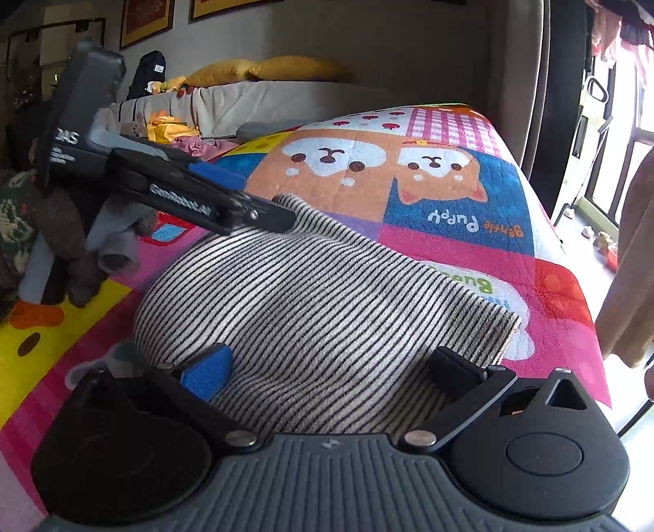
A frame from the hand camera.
- camera proximity the spot at (560,280) vs the spot at (285,121): The spot at (560,280).
- the spot at (540,400) camera depth: 6 cm.
- the spot at (398,243) depth estimate: 34 cm.
- farther one between the spot at (219,32) and the spot at (274,162): The spot at (219,32).
